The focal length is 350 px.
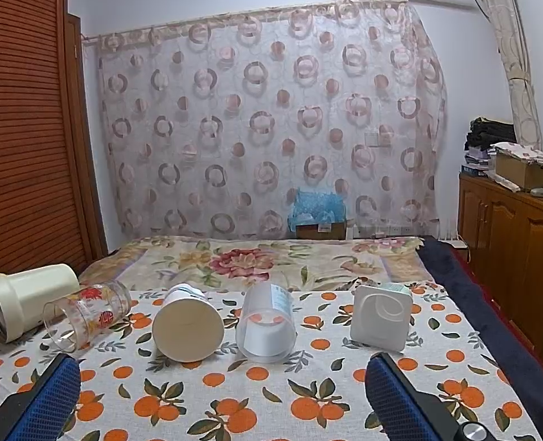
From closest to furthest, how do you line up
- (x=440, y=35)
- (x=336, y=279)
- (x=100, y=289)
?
1. (x=100, y=289)
2. (x=336, y=279)
3. (x=440, y=35)

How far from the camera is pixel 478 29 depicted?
183.1cm

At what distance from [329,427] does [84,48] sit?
2703 mm

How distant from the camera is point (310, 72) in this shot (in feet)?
6.738

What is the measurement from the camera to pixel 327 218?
82.98 inches

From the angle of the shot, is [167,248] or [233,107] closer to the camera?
[167,248]

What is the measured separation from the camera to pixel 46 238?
3.663ft

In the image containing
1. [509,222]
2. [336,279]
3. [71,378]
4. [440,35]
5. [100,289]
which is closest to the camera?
[71,378]

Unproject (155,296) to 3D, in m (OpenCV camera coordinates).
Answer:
(-0.169, 0.111, 0.482)

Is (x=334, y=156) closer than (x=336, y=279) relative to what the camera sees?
No

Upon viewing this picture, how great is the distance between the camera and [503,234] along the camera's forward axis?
5.035ft

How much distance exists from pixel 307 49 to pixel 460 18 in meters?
1.149

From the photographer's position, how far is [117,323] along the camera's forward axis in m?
0.403

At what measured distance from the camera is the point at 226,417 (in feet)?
0.813

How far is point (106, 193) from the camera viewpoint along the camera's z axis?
2306mm

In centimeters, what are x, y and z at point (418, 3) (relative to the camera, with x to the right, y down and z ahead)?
(102.8, -146.7, 184.8)

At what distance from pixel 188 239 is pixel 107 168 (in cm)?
110.9

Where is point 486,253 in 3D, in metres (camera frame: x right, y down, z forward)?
(1.260, 0.151, 1.736)

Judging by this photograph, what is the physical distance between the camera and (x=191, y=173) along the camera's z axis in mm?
2256

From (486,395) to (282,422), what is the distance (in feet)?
0.621

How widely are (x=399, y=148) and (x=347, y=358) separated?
199.5 cm

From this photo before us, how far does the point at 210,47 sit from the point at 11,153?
59.74 inches

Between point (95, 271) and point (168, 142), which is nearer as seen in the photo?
point (95, 271)
